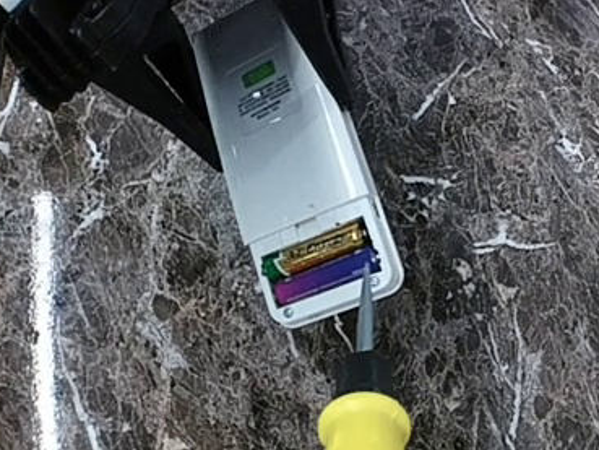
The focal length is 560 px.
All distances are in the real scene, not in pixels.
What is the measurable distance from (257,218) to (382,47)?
27.9cm

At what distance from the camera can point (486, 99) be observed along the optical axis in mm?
435

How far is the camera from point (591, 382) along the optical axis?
1.150 ft

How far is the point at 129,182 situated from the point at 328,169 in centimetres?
20.3

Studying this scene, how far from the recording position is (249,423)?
31.6 cm

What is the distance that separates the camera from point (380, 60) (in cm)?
43.6

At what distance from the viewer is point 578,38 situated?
48.9cm

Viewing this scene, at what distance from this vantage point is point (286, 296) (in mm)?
212

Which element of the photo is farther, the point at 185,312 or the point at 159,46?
the point at 185,312

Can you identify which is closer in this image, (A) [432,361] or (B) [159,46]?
(B) [159,46]

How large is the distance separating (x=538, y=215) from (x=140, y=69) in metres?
0.317

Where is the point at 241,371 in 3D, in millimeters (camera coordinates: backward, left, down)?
(-328, 36, 88)

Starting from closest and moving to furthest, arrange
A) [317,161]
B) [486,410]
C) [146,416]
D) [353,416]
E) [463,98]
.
[353,416]
[317,161]
[146,416]
[486,410]
[463,98]

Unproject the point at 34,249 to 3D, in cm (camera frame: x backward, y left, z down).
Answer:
(-33.9, 17.5, 1.5)

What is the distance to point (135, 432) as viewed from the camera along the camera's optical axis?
12.00 inches

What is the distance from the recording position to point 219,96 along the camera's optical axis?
0.753ft

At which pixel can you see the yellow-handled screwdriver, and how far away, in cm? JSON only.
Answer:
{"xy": [364, 436], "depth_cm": 9.6}

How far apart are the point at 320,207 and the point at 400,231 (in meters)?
0.181
